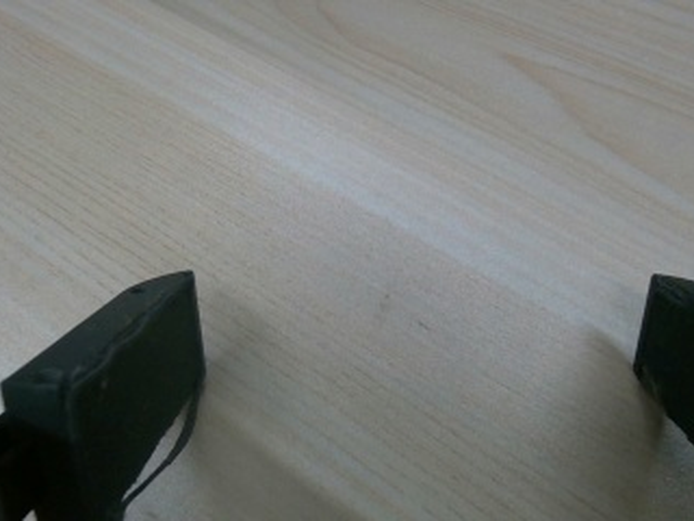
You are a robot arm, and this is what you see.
### Please report the distance between the lens and the spot at [304, 417].
About 9.7cm from the camera.

### How far is the spot at [224, 357] from me, looking through this camera?
Close to 10.4cm.

### If I'm looking through this camera, how far away is the spot at [595, 144]?
Close to 12.4cm.

### Give me the depth of the spot at [521, 407].
Around 9.5cm.

### Work out how far the spot at [365, 344] is from the camera's viewpoint.
Around 10.3cm.

### Q: distance between the spot at [350, 120] and the spot at [521, 407]?
Around 8.6cm.

### Would you say the spot at [213, 333] or the spot at [350, 120] is farther from the camera?
The spot at [350, 120], by depth.

